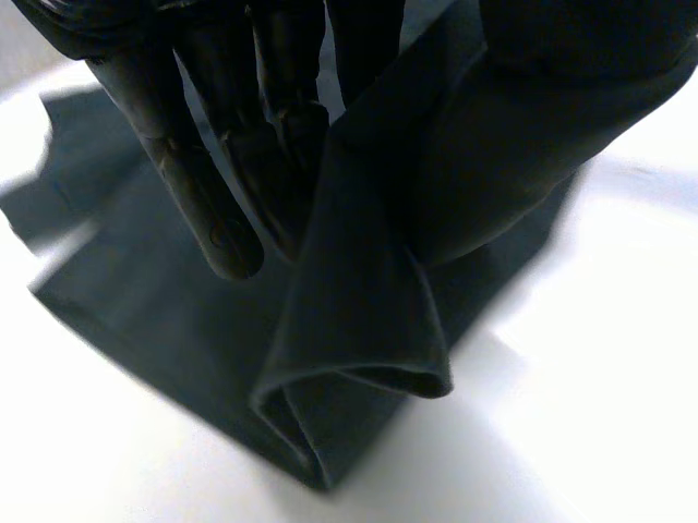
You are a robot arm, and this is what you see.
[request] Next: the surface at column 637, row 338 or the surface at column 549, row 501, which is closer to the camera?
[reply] the surface at column 549, row 501
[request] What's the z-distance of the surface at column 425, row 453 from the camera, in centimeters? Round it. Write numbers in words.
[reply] twenty-five centimetres
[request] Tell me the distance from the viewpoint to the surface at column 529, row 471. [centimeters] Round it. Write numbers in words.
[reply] twenty-four centimetres
